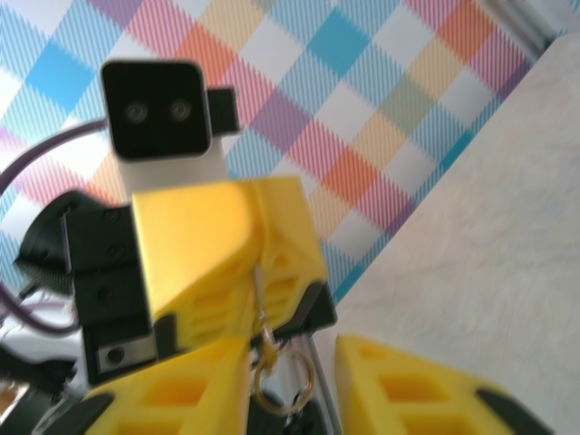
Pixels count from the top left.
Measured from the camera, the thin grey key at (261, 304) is 3.6 inches away.
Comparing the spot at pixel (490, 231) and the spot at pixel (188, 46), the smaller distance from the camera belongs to the spot at pixel (490, 231).
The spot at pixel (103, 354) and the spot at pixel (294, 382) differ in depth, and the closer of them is the spot at pixel (103, 354).
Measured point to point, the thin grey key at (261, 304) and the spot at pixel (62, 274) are 6.1 inches apart.
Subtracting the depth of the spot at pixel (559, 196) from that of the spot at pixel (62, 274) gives -8.6 inches.
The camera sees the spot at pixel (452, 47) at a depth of 26.4 inches.
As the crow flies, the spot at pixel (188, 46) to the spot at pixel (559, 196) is 23.5 inches.
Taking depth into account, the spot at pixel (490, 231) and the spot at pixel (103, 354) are 19.0 inches apart.
